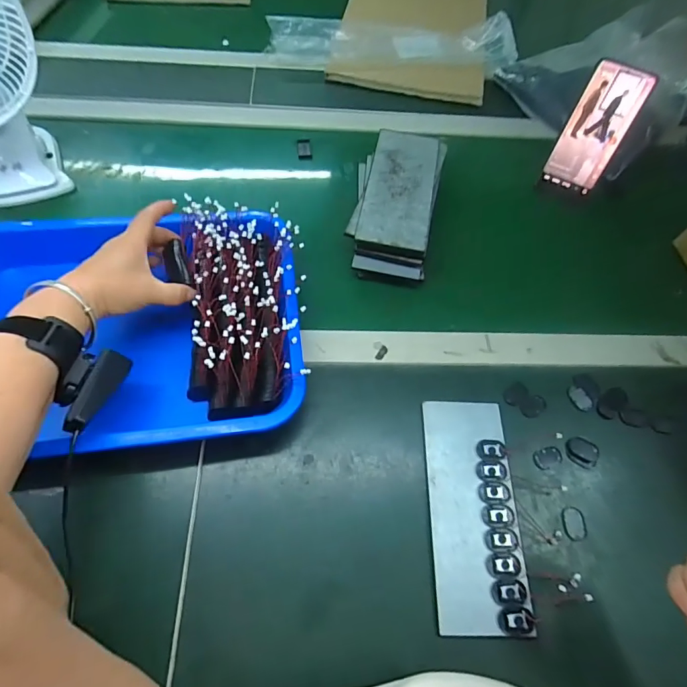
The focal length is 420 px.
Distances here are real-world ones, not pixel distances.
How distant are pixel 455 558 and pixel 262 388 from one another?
0.746ft

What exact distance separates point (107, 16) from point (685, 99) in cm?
103.3

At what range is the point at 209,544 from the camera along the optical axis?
1.202 ft

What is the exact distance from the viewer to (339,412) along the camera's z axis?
16.75 inches

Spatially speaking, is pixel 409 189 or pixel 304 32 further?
pixel 304 32

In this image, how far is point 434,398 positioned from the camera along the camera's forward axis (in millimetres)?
436

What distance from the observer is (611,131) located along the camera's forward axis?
55.3 centimetres

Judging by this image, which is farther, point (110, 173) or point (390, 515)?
point (110, 173)

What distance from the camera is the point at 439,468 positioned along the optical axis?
1.308ft

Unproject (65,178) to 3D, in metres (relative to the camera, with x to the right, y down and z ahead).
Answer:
(-0.359, -0.214, 0.543)

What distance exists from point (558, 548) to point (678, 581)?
0.355 feet

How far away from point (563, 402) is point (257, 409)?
0.316 meters

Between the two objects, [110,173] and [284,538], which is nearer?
[284,538]

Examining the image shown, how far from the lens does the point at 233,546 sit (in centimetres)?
36.7

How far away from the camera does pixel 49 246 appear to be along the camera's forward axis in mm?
497

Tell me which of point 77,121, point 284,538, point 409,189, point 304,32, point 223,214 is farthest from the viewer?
point 304,32

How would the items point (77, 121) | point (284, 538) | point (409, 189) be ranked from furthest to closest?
point (77, 121), point (409, 189), point (284, 538)

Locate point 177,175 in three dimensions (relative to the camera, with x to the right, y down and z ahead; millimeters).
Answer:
(-227, -229, 574)

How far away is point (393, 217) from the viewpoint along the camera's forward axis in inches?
19.43

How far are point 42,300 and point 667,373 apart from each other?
59.5 cm

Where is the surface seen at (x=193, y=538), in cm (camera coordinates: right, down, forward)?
(-13.1, 17.0, 36.6)

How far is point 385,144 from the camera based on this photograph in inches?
22.02

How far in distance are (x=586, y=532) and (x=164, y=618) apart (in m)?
0.370
